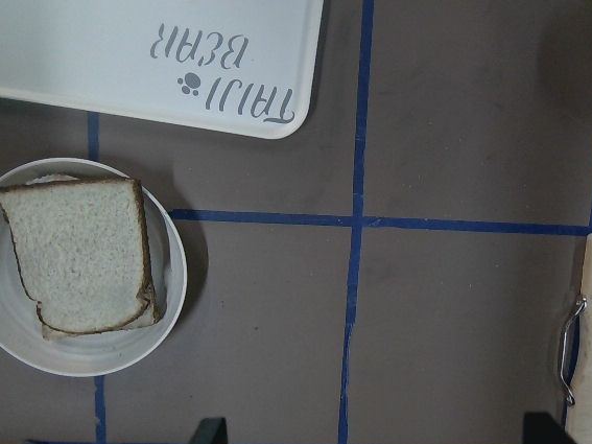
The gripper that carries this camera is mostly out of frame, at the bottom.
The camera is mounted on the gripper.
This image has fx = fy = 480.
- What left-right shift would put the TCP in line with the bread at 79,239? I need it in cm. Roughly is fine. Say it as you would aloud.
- twenty-four centimetres left
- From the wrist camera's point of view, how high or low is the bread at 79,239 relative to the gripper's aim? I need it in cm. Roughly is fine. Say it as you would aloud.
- four centimetres up
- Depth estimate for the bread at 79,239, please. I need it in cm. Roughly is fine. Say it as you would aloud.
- forty-two centimetres
